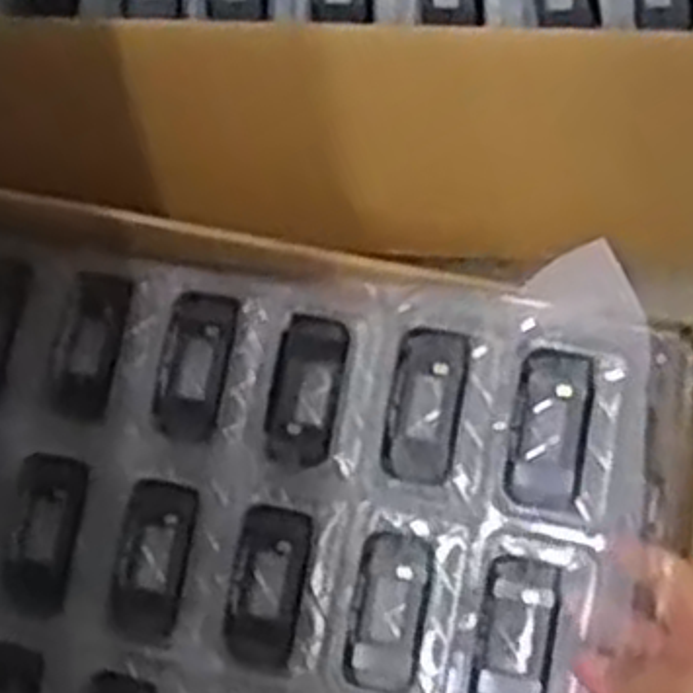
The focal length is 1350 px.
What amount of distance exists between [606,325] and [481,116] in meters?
0.17

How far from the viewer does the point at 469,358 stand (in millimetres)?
655

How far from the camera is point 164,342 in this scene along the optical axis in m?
0.69

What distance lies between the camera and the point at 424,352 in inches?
25.95

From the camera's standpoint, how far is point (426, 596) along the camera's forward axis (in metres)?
0.64

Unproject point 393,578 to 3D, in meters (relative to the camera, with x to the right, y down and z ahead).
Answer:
(0.021, 0.109, 0.645)

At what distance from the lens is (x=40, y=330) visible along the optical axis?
69.1 centimetres

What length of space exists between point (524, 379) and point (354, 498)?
9.9 centimetres

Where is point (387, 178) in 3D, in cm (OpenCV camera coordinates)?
(2.4, -9.8, 79.1)

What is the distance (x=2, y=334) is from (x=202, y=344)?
10.6 cm

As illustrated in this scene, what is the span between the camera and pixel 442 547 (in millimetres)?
644

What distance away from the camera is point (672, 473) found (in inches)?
25.14

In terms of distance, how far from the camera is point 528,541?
2.083 feet

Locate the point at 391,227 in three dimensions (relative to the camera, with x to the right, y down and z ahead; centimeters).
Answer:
(2.7, -7.2, 82.1)

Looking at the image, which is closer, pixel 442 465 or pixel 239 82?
pixel 442 465

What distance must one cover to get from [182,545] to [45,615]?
76mm

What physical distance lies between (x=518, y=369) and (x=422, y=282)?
2.55 inches

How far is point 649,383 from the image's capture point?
25.29 inches

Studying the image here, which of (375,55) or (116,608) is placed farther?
(375,55)

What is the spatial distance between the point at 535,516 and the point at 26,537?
0.823ft
